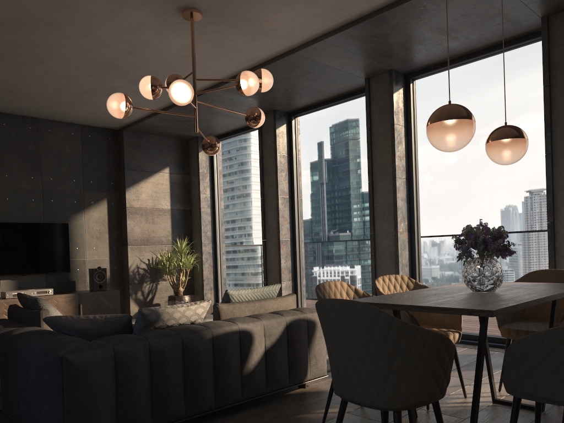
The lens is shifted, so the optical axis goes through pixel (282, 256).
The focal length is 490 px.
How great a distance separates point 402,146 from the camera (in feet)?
18.1

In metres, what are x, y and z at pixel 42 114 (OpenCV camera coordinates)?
(-3.35, -1.97, 6.79)

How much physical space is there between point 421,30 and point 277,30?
1315 millimetres

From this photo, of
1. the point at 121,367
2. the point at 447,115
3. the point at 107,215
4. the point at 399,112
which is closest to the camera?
the point at 447,115

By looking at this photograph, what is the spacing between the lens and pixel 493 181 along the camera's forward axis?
492 centimetres

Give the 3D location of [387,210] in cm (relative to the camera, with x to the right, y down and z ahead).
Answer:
(120, -52, 553)

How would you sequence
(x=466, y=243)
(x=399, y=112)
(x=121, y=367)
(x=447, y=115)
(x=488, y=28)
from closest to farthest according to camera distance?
1. (x=447, y=115)
2. (x=121, y=367)
3. (x=466, y=243)
4. (x=488, y=28)
5. (x=399, y=112)

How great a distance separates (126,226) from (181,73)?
3.01 meters

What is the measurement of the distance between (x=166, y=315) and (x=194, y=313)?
0.20 meters

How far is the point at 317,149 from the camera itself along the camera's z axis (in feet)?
21.7

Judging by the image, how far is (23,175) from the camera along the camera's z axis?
6785 mm

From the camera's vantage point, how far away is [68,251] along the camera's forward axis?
7104 millimetres

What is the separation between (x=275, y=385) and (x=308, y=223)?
375 cm

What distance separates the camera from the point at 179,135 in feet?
26.5

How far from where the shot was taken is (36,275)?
271 inches

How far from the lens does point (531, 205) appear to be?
4666 millimetres

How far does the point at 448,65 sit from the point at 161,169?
20.6ft

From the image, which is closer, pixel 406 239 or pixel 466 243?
pixel 466 243

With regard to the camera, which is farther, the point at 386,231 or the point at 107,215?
the point at 107,215

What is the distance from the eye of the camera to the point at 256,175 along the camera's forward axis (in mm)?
7568

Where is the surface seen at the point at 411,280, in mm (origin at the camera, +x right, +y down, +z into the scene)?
(960, 182, 3616)

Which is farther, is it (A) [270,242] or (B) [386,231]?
(A) [270,242]

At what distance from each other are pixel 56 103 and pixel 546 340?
251 inches
